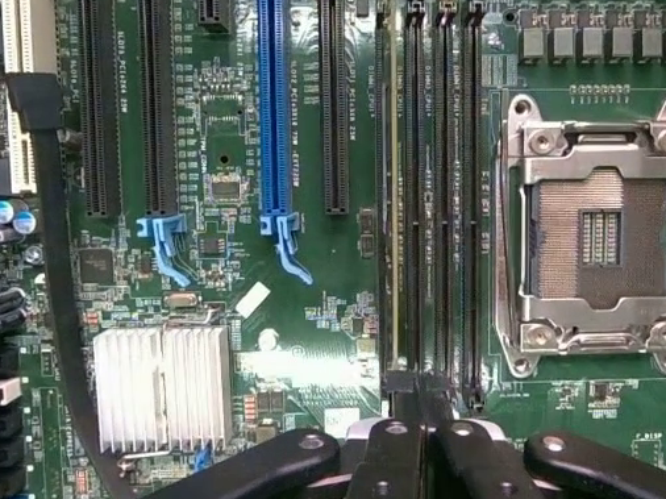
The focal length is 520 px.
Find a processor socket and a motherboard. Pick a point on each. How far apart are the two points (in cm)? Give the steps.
Processor socket: at (608, 204), depth ≈ 18.6 cm
Motherboard: at (374, 131), depth ≈ 18.5 cm
Offset in the image plane ≈ 8.8 cm
Depth offset = 18.6 - 18.5 = 0.1 cm
Total distance = sqrt(offset in the image plane^2 + depth offset^2) = sqrt(8.8^2 + 0.1^2) = 8.8 cm
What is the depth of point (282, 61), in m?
0.174
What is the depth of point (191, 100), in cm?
18.3
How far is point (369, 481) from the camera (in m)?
0.086
